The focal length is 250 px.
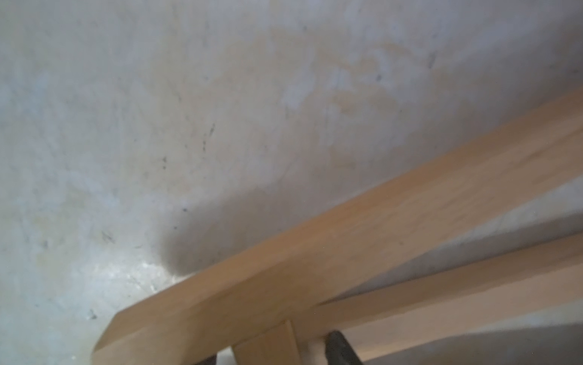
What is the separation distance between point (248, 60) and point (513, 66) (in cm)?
8.7

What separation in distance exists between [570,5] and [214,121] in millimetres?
117

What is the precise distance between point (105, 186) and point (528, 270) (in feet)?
0.50

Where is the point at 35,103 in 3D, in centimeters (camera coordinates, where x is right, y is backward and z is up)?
(-7.9, -7.3, 2.3)

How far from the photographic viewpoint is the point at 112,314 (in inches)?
3.65

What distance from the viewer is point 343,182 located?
0.09 m

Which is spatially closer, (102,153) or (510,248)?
(102,153)

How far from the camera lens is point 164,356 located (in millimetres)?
65

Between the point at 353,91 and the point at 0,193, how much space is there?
12.1 cm

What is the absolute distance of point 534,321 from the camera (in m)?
0.12

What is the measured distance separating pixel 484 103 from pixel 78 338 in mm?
172

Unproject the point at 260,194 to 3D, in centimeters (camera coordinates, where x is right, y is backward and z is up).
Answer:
(-1.1, -8.9, -0.4)

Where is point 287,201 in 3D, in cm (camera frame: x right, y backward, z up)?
(-0.2, -9.1, -0.7)

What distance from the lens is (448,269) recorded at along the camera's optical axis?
10.5 centimetres

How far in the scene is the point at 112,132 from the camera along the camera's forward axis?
0.08 m

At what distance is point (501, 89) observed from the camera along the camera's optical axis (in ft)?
0.30

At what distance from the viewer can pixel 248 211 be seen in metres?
0.09

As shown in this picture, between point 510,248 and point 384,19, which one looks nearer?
point 384,19

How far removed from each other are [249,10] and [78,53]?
0.05 meters

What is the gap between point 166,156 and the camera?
82 mm
